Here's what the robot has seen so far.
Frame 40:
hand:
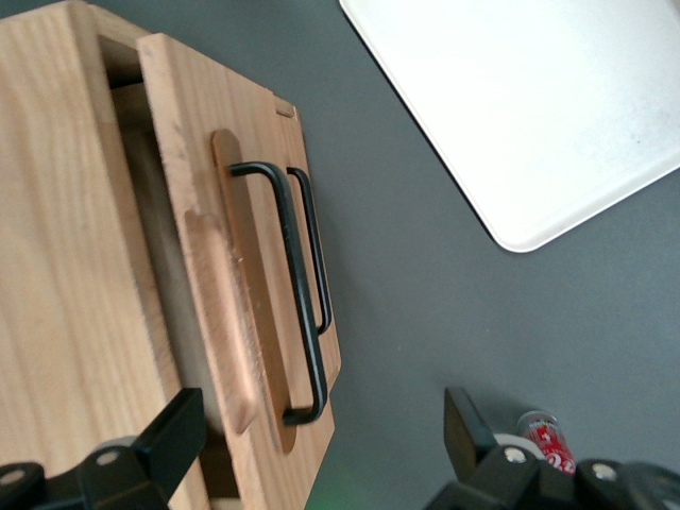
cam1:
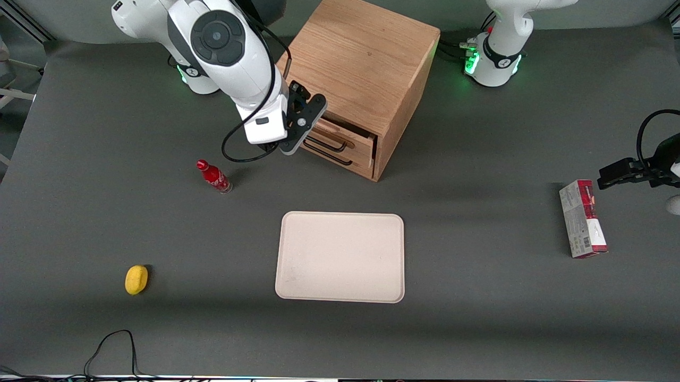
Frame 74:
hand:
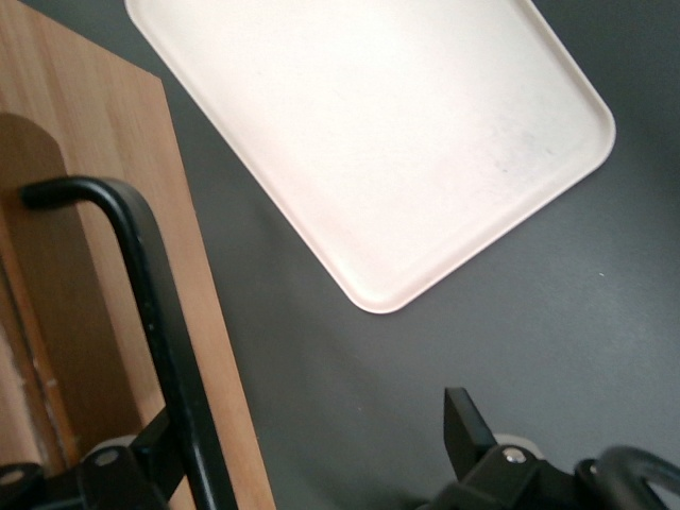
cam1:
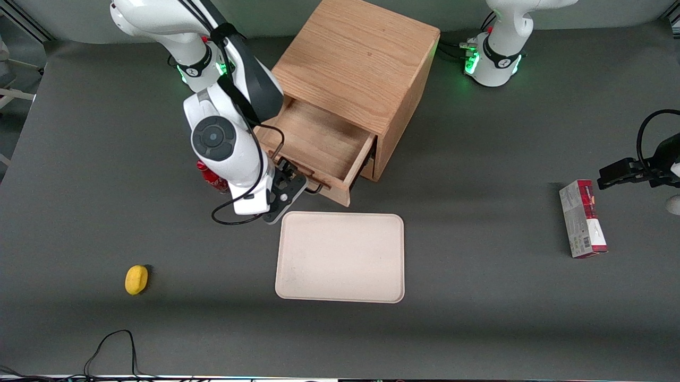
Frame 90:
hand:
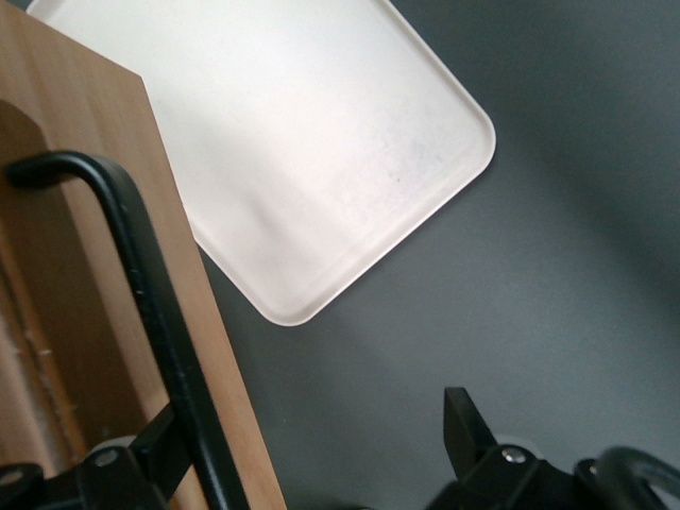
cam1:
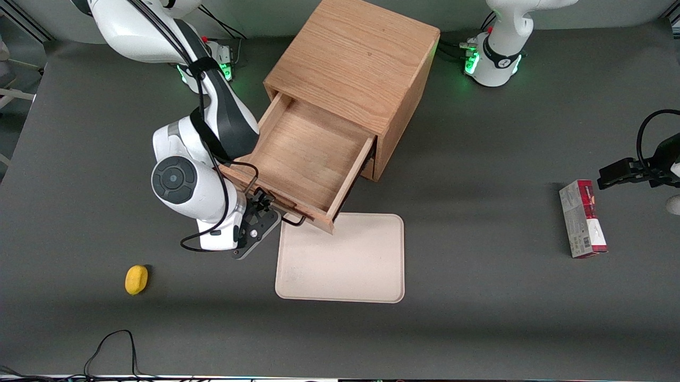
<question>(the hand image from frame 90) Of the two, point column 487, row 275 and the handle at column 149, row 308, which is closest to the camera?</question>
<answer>The handle at column 149, row 308</answer>
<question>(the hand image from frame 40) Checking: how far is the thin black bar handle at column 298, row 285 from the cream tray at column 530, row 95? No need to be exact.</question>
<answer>About 0.36 metres</answer>
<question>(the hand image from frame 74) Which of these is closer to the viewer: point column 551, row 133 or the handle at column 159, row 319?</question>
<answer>The handle at column 159, row 319</answer>
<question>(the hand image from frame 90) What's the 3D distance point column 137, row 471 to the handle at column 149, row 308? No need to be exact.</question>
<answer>About 0.04 metres</answer>
